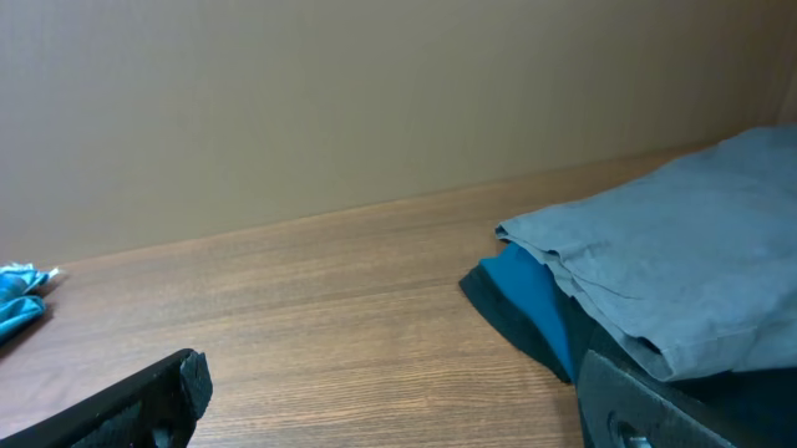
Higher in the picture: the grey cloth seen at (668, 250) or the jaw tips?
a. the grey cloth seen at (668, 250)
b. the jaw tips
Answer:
a
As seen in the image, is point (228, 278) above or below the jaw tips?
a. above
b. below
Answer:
a
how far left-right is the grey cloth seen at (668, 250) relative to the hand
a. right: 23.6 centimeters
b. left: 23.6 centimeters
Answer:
a
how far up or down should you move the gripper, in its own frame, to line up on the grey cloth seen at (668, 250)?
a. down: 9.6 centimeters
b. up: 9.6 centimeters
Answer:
a
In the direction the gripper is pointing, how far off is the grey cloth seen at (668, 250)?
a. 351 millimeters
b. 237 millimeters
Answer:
b
